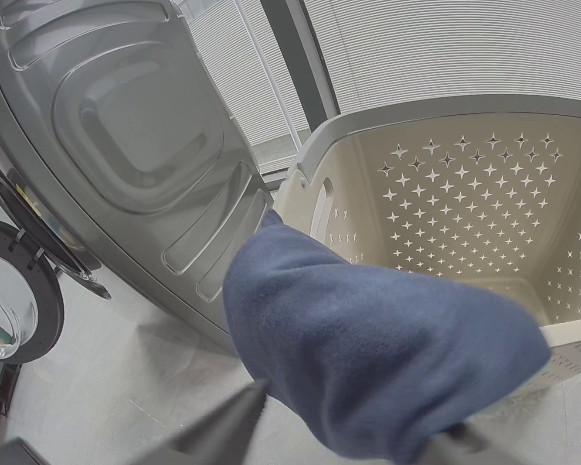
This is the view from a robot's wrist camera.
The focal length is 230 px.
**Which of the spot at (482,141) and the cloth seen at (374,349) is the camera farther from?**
The spot at (482,141)

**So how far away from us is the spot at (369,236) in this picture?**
0.330 m

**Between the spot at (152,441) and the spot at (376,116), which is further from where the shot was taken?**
The spot at (152,441)

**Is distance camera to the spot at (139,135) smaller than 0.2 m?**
No

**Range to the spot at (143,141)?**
0.306 m

